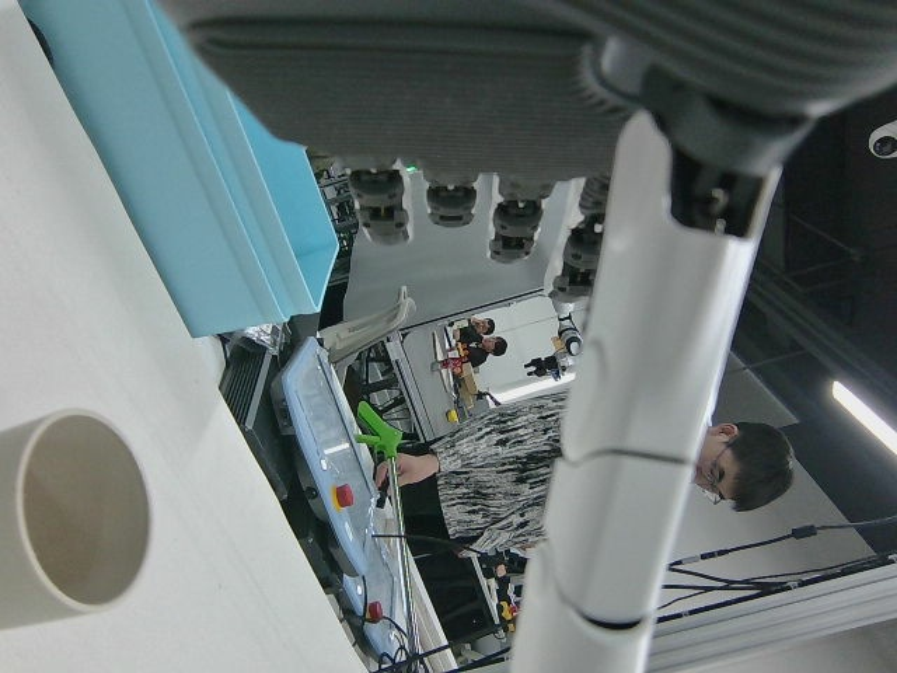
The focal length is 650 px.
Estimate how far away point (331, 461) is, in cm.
88.0
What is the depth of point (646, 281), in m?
0.083
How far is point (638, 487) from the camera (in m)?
0.093
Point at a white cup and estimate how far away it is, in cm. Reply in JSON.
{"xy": [73, 491], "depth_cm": 28.4}
